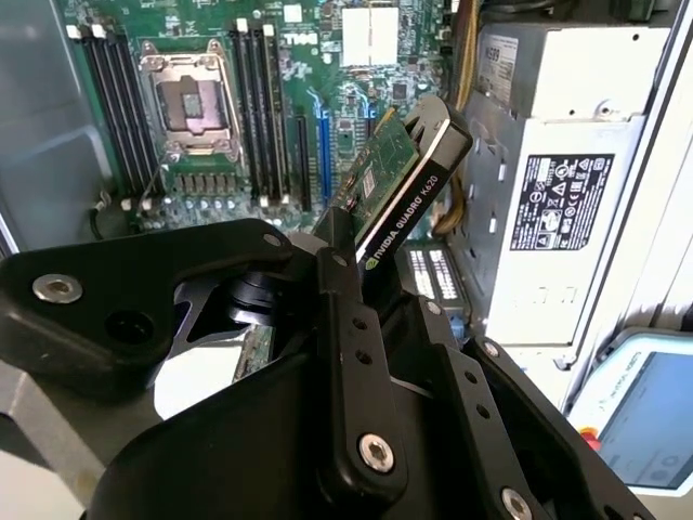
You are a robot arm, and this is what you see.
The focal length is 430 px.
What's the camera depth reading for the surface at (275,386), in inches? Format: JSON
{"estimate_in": 3.0}

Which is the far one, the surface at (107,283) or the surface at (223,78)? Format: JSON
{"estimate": "surface at (223,78)"}

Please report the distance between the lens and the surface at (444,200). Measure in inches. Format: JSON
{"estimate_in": 16.3}

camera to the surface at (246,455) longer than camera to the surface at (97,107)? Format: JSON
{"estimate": false}

